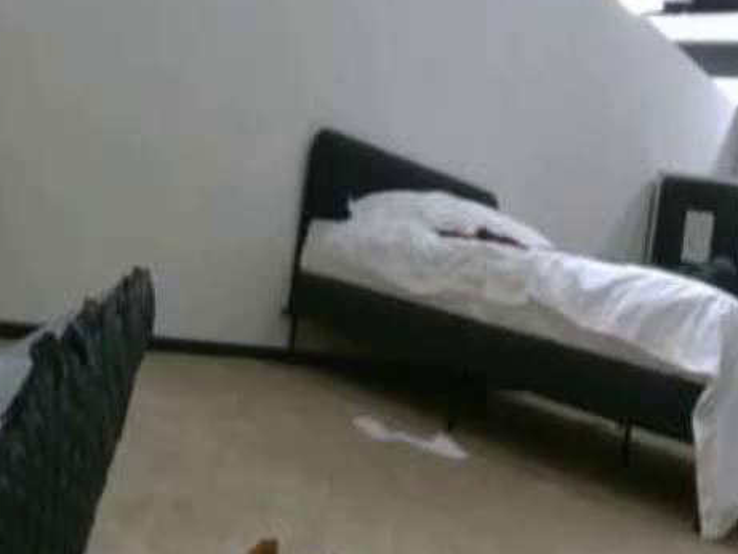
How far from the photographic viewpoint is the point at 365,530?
164.7 centimetres

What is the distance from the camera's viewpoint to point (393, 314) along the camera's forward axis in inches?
122.61

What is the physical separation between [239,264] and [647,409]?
173.2 cm

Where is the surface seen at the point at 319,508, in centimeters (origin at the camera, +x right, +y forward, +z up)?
(-10.5, 172.8, -38.5)

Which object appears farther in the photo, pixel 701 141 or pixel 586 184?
pixel 701 141

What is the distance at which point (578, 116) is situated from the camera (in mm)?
5055

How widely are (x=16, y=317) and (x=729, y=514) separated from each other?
230.5 cm

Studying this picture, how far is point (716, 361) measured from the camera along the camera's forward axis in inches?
84.73

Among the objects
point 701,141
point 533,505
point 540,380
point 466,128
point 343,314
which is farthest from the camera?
point 701,141

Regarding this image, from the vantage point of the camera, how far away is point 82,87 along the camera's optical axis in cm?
281.0

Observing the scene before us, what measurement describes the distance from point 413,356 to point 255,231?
0.818 m

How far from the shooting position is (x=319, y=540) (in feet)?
5.044

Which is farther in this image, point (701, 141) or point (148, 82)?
point (701, 141)

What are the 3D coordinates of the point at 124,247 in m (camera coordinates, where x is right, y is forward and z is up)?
(-0.900, 2.952, 0.081)

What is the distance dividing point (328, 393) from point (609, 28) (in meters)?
3.257

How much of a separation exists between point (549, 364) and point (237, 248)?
54.64 inches

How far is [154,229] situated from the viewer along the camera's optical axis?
3032 mm

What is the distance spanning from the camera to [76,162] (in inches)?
110.81

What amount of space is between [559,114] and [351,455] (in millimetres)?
3193

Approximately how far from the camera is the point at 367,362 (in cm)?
388.7

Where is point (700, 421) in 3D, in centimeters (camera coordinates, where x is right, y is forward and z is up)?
(94.9, 216.0, -31.0)

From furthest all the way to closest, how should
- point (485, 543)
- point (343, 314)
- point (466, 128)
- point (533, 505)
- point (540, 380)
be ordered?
point (466, 128) > point (343, 314) > point (540, 380) > point (533, 505) > point (485, 543)
